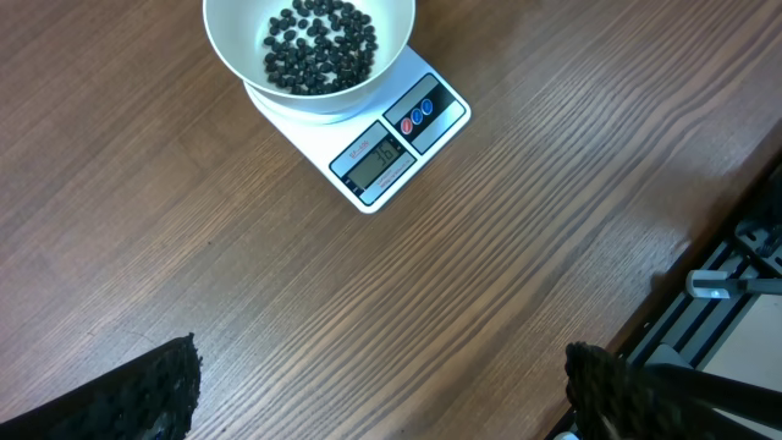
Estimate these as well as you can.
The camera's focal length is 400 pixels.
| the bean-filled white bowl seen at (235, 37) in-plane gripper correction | Left by 0.13 m / up by 0.07 m. |
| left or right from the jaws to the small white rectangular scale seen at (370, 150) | Left. |
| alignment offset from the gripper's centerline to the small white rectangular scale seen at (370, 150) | Left by 0.02 m / down by 0.03 m. |
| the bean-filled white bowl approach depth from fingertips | 0.30 m. |
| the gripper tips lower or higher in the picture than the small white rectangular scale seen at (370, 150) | Lower. |
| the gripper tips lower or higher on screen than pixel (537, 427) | Higher. |
